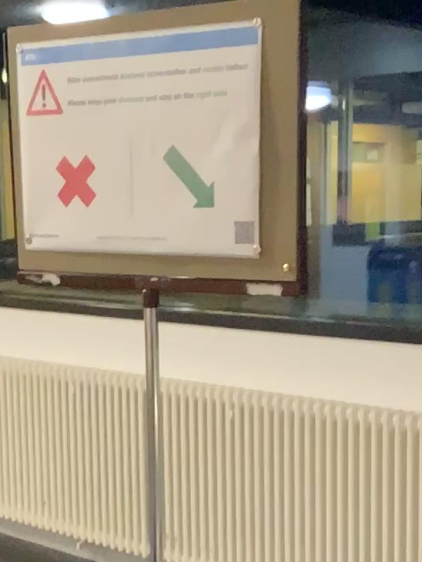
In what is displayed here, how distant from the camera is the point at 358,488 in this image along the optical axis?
12.6 feet

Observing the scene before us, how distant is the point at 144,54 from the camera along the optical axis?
1583 mm

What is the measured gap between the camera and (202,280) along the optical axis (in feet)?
5.16

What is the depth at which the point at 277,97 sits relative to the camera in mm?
1471

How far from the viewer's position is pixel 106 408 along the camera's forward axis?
15.2 ft

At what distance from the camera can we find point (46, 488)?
4.90 meters

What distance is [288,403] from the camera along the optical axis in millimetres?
4015

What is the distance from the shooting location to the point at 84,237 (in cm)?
166
